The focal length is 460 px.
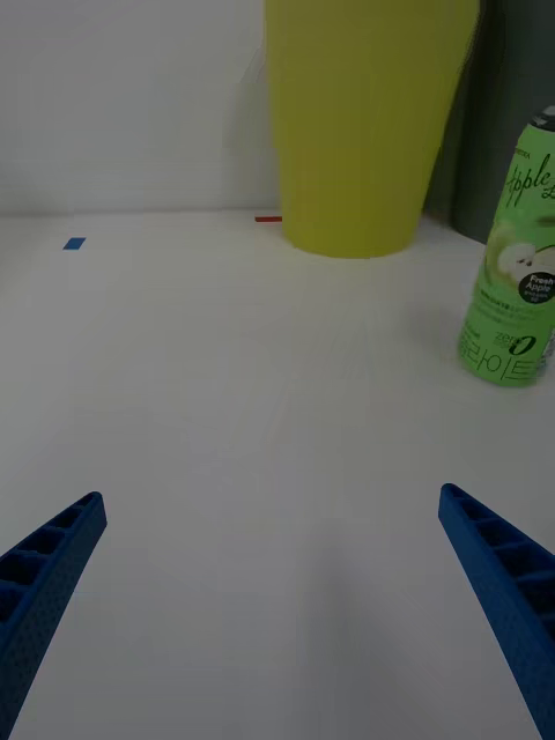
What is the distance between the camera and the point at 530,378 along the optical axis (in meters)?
0.318

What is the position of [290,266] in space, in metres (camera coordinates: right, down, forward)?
(0.016, -0.112, 0.482)

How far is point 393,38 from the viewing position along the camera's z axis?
1.175 feet

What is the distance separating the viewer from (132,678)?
18.7 cm

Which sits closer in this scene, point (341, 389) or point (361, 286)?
point (341, 389)

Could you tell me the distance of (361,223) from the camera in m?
0.469

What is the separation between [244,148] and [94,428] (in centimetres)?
43.0

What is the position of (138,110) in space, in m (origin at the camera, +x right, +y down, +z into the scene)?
(-0.165, -0.315, 0.542)

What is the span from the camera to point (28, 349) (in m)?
0.372

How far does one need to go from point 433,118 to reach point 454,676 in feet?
1.443

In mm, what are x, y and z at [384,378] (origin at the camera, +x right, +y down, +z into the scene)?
(80, 5, 334)

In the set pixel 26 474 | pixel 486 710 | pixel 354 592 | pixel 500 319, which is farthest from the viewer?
pixel 500 319

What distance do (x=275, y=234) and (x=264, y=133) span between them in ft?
0.429

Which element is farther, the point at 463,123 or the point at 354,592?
the point at 463,123

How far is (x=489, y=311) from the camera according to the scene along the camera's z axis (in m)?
0.300

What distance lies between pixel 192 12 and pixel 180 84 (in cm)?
7.0

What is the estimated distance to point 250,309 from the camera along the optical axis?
41.6 centimetres

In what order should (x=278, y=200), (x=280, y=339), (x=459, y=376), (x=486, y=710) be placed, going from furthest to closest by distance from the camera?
(x=278, y=200), (x=280, y=339), (x=459, y=376), (x=486, y=710)

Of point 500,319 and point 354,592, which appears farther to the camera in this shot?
point 500,319

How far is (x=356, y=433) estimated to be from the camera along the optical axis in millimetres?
292

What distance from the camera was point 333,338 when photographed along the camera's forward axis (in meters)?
0.376

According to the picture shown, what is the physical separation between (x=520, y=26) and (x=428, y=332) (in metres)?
0.287

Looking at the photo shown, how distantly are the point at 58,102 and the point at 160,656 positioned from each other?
59.3cm
